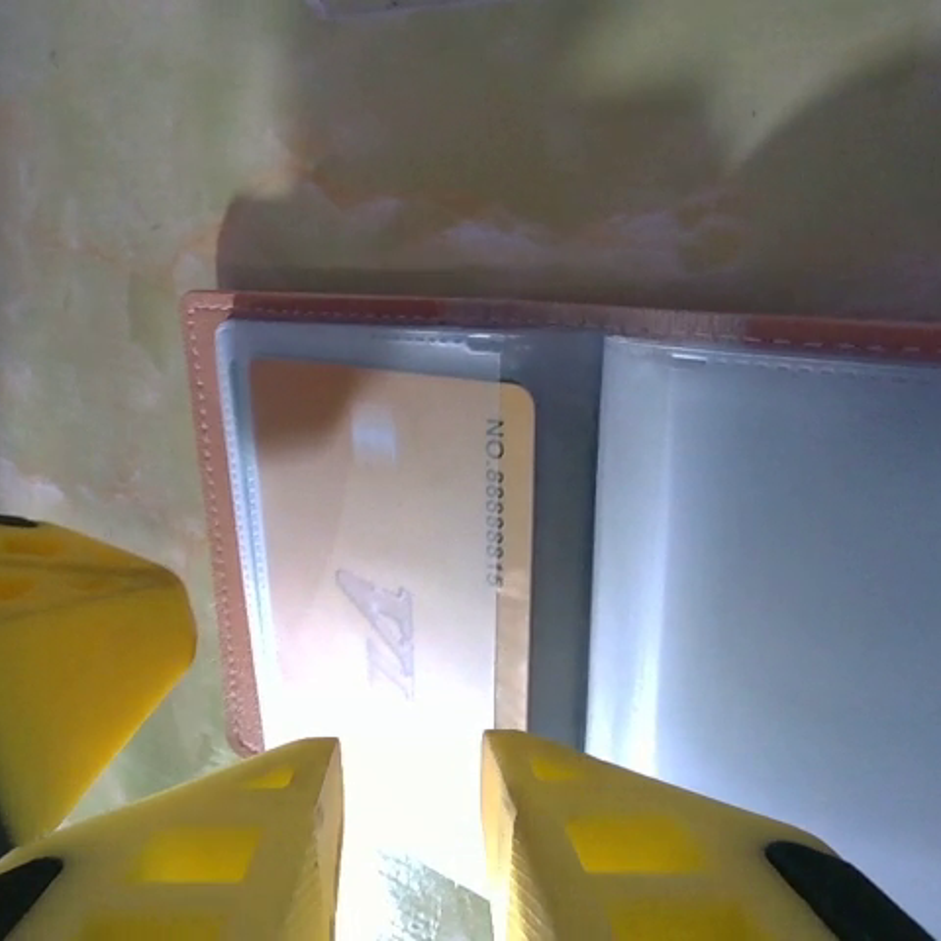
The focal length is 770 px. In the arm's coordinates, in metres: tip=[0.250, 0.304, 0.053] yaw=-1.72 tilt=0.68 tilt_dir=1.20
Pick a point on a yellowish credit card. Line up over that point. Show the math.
Yellowish credit card: pixel (393, 530)
Going straight down, the gripper lands at: (519, 676)
Error right in the image ≈ -0.022 m
Error up in the image ≈ 0.019 m
Image right, in the arm's axes = (cos(yaw), sin(yaw)) = (cos(-1.72), sin(-1.72)) = (-0.149, -0.989)
Image up, in the arm's axes = (-sin(yaw), cos(yaw)) = (0.989, -0.149)
Move = error right × image right + error up × image up = -0.022 × (-0.149, -0.989) + 0.019 × (0.989, -0.149) = (0.022, 0.019) m
Target = tip + move = (0.250, 0.304) + (0.022, 0.019) = (0.272, 0.323) m
Length of the move = √(0.022² + 0.019²) = 0.029 m
Lined up to begin with (within 0.02 m)? 0.029 ≥ 0.02, so no
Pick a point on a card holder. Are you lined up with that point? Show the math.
Card holder: pixel (785, 569)
Going straight down, the gripper lands at: (519, 676)
Error right in the image ≈ 0.033 m
Error up in the image ≈ 0.025 m
Image right, in the arm's axes = (cos(yaw), sin(yaw)) = (cos(-1.72), sin(-1.72)) = (-0.149, -0.989)
Image up, in the arm's axes = (-sin(yaw), cos(yaw)) = (0.989, -0.149)
Move = error right × image right + error up × image up = 0.033 × (-0.149, -0.989) + 0.025 × (0.989, -0.149) = (0.020, -0.036) m
Target = tip + move = (0.250, 0.304) + (0.020, -0.036) = (0.270, 0.268) m
Length of the move = √(0.020² + (-0.036)²) = 0.041 m
Lined up (within 0.02 m)? 0.041 ≥ 0.02, so no
